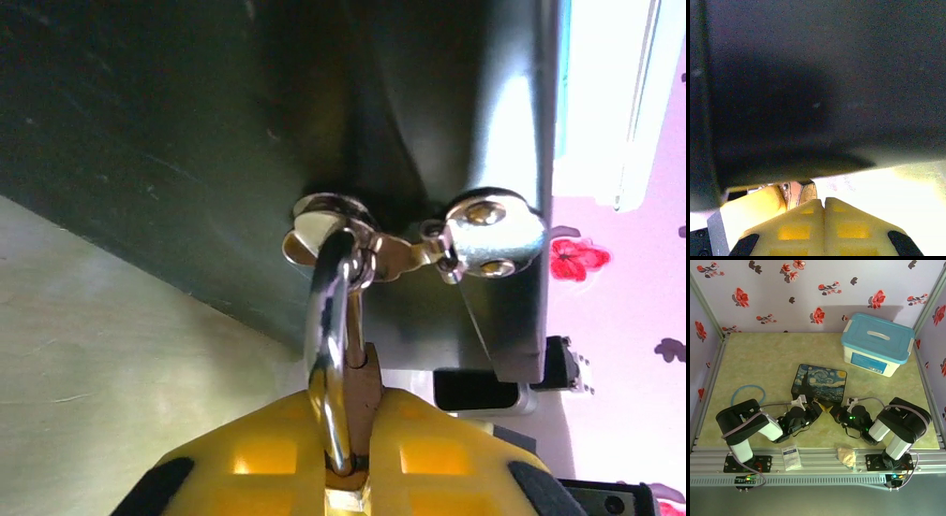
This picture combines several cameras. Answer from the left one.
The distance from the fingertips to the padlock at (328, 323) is 0.039 m.
